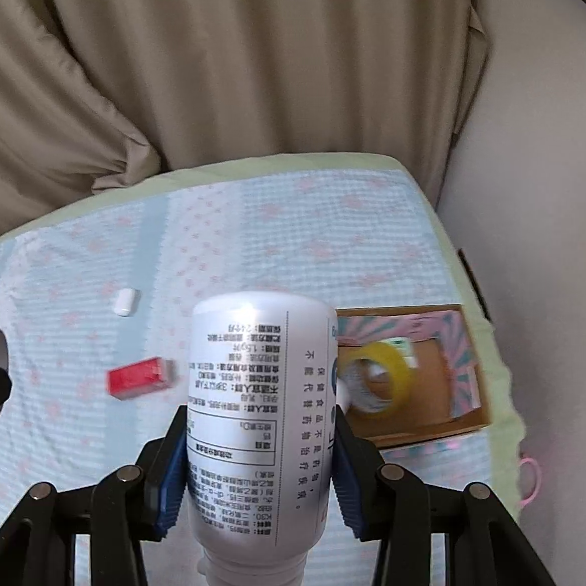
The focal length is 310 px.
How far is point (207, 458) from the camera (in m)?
0.078
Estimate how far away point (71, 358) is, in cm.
53.0
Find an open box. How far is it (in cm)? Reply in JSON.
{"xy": [465, 394], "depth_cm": 33.9}
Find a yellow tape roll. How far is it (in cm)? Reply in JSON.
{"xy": [377, 379], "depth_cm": 40.1}
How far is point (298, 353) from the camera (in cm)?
7.7
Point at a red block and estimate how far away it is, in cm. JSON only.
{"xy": [139, 377], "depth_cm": 45.4}
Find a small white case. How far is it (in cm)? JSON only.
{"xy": [125, 300], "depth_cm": 55.2}
